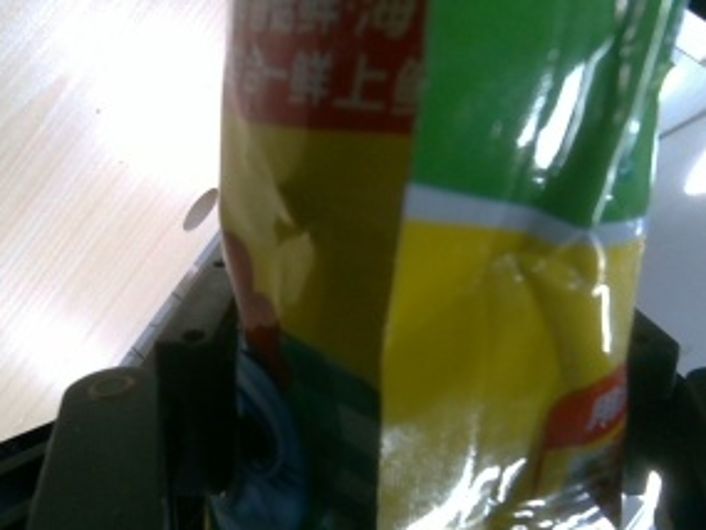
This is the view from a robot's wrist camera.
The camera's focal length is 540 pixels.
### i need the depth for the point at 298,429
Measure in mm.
67

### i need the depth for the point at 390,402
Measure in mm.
62

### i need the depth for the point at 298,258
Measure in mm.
62

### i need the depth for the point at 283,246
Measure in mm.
63

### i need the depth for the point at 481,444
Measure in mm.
67

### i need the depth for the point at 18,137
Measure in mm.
246

